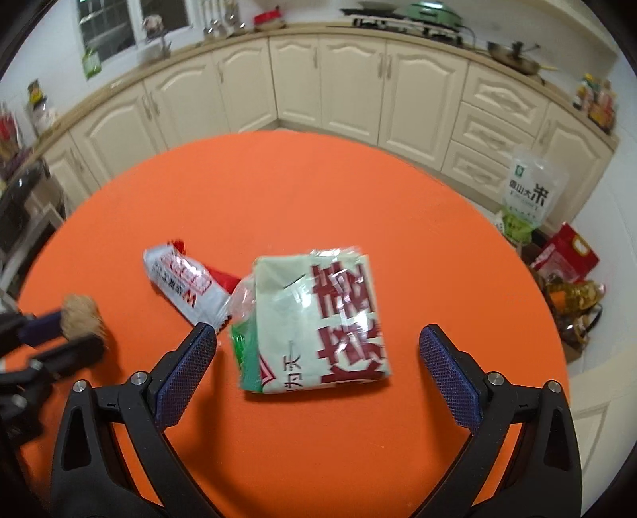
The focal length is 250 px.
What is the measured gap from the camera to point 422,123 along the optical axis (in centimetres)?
105.7

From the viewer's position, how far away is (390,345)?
0.113 meters

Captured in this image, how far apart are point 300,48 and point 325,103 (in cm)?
40.8

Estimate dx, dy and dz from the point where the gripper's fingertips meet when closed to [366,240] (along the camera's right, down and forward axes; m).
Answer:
(0.029, -0.047, 0.021)

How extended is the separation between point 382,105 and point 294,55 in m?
0.630

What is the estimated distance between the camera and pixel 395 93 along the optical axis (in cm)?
101.6

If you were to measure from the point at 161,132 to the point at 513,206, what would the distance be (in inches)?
71.30

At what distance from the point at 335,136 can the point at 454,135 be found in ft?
2.499

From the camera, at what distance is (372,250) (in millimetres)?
145

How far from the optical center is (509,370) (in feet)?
0.311

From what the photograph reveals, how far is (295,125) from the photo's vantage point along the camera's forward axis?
1.577 meters

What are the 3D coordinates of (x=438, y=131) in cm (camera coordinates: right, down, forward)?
(62.6, -64.4, 102.8)

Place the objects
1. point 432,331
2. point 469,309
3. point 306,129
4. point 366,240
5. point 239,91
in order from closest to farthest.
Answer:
point 432,331
point 469,309
point 366,240
point 239,91
point 306,129

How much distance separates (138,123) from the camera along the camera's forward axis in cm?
82.9

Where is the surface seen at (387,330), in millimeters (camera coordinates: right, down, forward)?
(36, 37, 117)

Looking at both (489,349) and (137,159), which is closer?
(489,349)

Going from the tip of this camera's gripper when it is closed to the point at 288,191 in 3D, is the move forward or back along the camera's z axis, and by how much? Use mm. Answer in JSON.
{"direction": "forward", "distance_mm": 50}

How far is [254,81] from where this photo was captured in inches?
49.79

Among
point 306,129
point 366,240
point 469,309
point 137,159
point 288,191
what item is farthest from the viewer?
point 306,129

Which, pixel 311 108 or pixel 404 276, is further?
pixel 311 108

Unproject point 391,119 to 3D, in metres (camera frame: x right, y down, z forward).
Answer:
(0.411, -0.752, 1.148)

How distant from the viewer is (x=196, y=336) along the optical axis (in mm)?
92

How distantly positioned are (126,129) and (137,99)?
159 mm

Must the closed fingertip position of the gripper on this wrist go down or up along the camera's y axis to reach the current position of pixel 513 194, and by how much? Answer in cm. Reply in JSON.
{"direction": "up", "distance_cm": 33.7}

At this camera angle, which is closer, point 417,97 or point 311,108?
point 417,97

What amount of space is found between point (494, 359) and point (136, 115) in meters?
1.401

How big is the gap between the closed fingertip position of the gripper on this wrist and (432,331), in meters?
0.059
